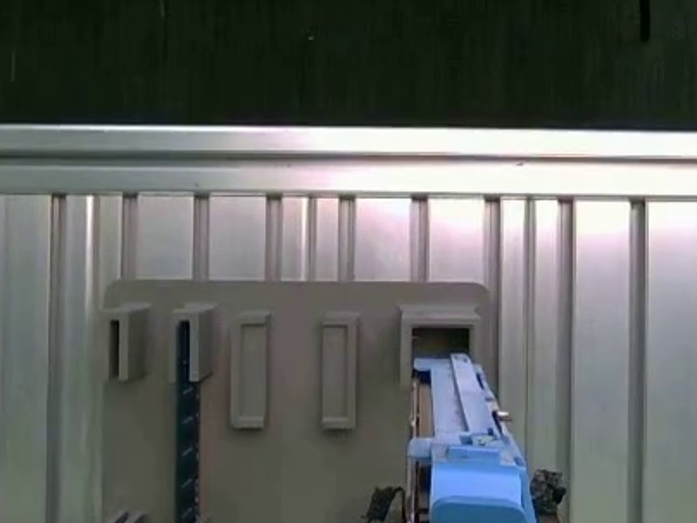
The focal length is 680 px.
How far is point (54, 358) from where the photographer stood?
38.6cm

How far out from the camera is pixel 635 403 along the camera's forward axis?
0.36 m

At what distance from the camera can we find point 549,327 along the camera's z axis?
1.189 feet

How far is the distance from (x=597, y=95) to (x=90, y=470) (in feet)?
3.08

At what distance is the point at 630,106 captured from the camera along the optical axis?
3.444 feet

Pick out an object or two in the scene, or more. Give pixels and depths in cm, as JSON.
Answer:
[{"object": "plate", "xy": [290, 461], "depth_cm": 37.0}]

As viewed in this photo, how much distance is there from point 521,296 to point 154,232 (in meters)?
0.20

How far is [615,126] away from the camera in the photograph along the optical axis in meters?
1.05

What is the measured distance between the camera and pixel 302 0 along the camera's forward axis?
1118 mm

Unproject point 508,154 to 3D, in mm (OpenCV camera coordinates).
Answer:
(86, -58, 360)

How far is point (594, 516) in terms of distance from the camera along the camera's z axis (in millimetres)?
366

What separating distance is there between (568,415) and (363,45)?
86.5 cm

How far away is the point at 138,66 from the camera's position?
1.16 metres

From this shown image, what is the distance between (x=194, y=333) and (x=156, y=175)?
9.0 centimetres

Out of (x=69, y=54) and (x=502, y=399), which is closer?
(x=502, y=399)

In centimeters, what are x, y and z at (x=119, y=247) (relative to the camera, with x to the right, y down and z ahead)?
(-12.2, -0.8, 38.0)

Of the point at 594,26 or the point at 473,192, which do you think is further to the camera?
the point at 594,26

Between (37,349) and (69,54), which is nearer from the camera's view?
(37,349)
